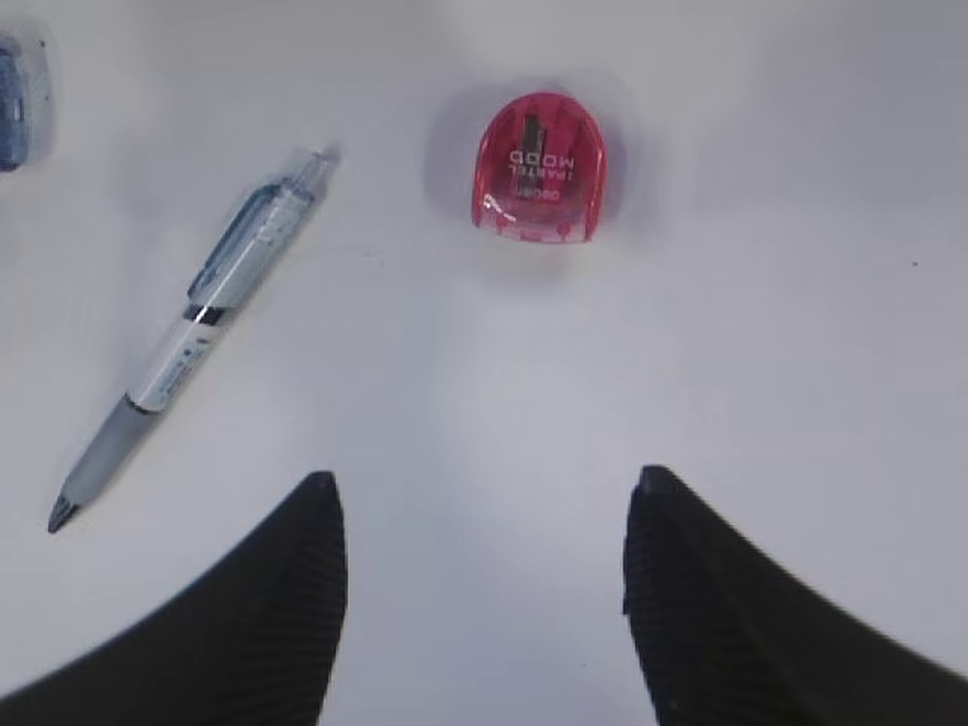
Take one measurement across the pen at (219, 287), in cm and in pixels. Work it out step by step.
True span: about 14.5 cm
Edges: (50, 515), (319, 153)
Apparent span = sqrt((319 - 50)^2 + (515 - 153)^2) = 451 px
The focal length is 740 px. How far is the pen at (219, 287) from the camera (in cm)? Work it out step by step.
Distance from the camera = focal length * true span / apparent span = 740 * 14.5 / 451 = 23.8 cm
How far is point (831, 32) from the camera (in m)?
0.212
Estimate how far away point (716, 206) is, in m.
0.221
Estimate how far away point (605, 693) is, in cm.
24.8
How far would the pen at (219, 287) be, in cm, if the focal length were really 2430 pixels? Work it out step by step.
Distance from the camera = focal length * true span / apparent span = 2430 * 14.5 / 451 = 78.1 cm
